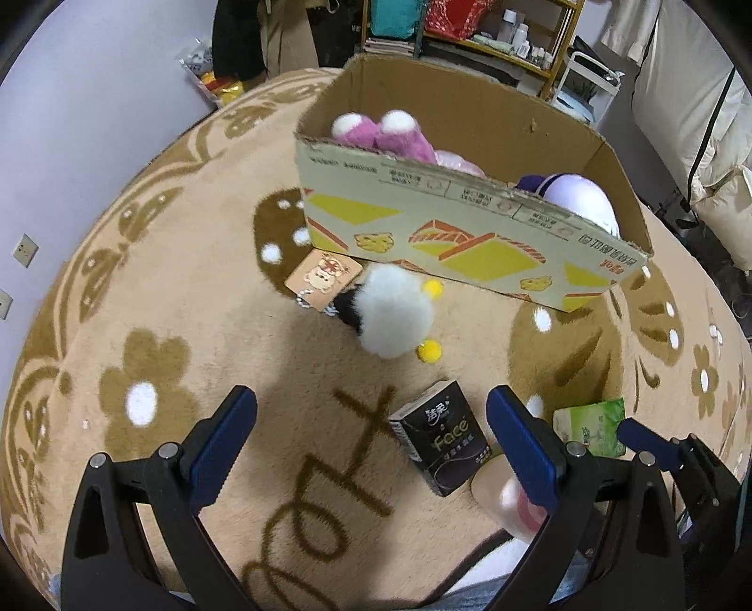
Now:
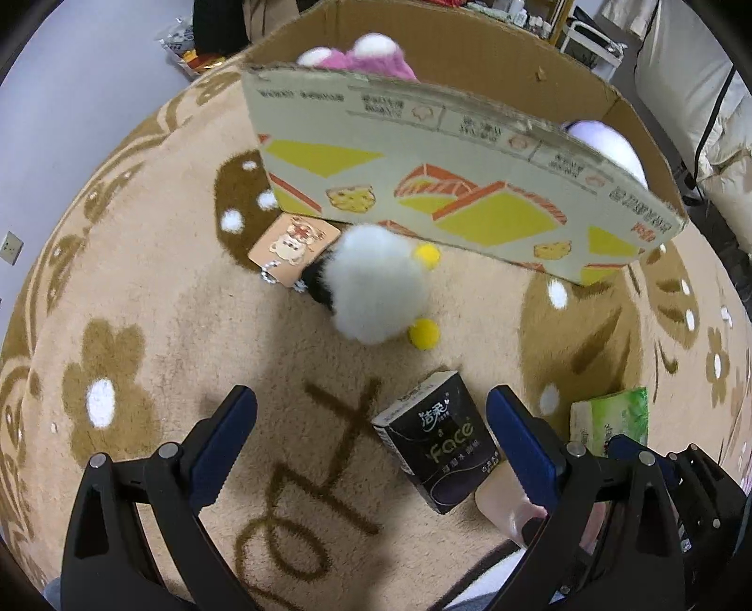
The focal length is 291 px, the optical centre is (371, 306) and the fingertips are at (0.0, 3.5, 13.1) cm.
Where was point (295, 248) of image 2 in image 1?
[325, 279]
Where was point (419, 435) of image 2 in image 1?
[425, 428]
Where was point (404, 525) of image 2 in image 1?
[412, 509]
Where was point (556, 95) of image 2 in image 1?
[547, 143]
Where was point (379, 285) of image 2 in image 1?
[397, 313]
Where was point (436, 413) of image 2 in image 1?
[439, 411]
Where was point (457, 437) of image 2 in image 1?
[455, 432]
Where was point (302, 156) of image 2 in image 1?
[338, 208]
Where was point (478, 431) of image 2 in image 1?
[472, 428]
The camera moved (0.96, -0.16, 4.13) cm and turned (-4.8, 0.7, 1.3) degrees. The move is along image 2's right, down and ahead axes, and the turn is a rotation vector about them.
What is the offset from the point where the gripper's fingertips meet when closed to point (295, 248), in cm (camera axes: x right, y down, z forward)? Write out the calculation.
In image 1: (325, 279)
Lens distortion: too large to triangulate
Depth ~ 17.2 cm
Right of the camera ~ -4.7 cm
Down from the camera ~ -3.6 cm
From the fingertips = (right, down, depth) - fingertips = (-4.7, -3.6, 17.2) - (0.0, 3.5, 13.1) = (-4.7, -7.1, 4.1) cm
Between the fingers? no
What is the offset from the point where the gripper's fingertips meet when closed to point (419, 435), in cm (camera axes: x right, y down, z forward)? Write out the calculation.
In image 1: (425, 428)
Lens distortion: small
Without the rotation = (425, 428) rotated by (4.8, -0.7, -1.3) degrees = (422, 399)
Shift in y = 399 - 435 = -36 px
Pixels from centre = 399 - 306 = 93 px
Depth = (focal length * move down - pixels from centre * move ahead) / shift = (291 * (-0.16) - 93 * 4.13) / (-36) = (-46.56 - 384.09) / (-36) = -430.65 / (-36) = 12.0 cm
Right of the camera ~ 2.1 cm
Down from the camera ~ 5.8 cm
From the fingertips = (right, down, depth) - fingertips = (2.1, 5.8, 12.0) - (0.0, 3.5, 13.1) = (2.1, 2.3, -1.1) cm
Between the fingers? no
